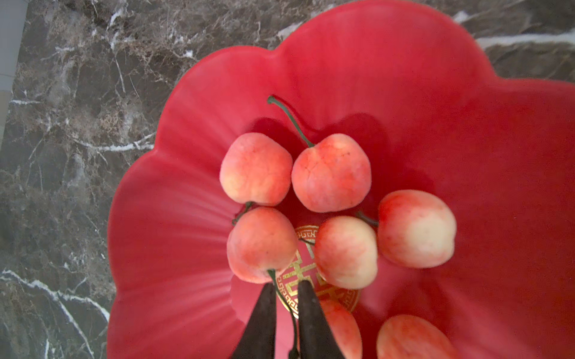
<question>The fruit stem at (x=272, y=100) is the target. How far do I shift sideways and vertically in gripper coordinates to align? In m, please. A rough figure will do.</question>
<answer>To center the fruit stem at (x=272, y=100) on the tool axis, the gripper moves 0.01 metres to the left and 0.07 metres up.</answer>
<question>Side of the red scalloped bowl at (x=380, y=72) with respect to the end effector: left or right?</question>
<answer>Relative to my fingers, the red scalloped bowl at (x=380, y=72) is on my right.</answer>
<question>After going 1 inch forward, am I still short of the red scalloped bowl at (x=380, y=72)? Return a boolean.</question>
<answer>true</answer>
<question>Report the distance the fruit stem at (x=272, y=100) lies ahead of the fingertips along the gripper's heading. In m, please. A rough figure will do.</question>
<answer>For the fingertips to be even with the fruit stem at (x=272, y=100), the arm must advance 0.06 metres.</answer>
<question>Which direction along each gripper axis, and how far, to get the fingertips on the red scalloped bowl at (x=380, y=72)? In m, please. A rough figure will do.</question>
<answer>In the end effector's own frame, reaching the red scalloped bowl at (x=380, y=72) takes a move of 0.04 metres to the right, 0.09 metres up and 0.04 metres forward.</answer>
